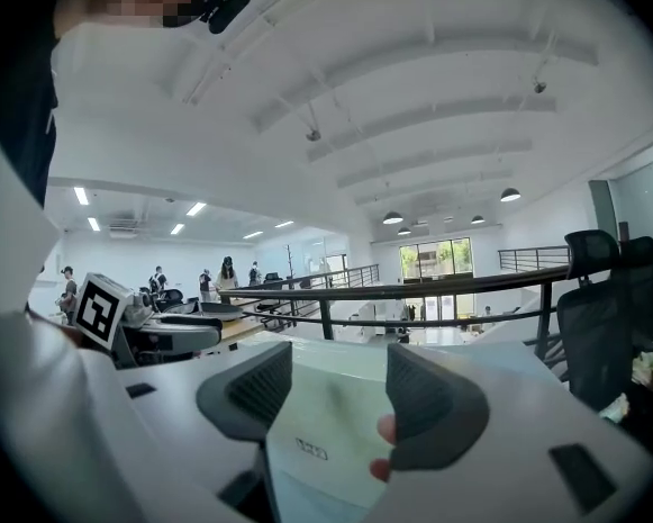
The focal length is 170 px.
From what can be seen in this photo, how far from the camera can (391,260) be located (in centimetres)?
634.3

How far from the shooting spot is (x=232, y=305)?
157.2 cm

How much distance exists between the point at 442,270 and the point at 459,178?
346.3cm

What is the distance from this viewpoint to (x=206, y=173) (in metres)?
1.830

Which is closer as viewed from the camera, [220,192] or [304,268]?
[220,192]

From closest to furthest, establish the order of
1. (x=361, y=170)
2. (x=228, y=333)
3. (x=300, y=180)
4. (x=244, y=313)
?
(x=228, y=333), (x=244, y=313), (x=300, y=180), (x=361, y=170)

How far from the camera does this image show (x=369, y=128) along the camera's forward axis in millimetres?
2652

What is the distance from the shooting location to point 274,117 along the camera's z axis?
2.133 meters

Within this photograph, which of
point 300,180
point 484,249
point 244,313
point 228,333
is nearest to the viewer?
point 228,333

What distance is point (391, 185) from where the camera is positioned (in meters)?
4.662

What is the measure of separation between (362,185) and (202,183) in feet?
13.444

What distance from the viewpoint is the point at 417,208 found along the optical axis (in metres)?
5.687

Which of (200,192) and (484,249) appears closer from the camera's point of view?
(200,192)

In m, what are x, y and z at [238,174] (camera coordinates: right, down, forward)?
(-1.353, -1.308, 2.277)

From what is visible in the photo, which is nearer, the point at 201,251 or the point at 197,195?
the point at 197,195

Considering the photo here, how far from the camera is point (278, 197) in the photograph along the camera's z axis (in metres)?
2.974

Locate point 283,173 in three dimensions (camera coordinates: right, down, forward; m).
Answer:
(-0.875, -1.753, 3.138)

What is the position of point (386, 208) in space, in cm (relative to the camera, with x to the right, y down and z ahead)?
(220.6, -198.1, 589.8)

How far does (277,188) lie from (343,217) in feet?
8.208

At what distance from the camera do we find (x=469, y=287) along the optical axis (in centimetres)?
70.5

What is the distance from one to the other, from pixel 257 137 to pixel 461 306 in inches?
350.19

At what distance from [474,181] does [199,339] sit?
620.6 cm

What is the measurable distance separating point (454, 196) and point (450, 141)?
2710mm
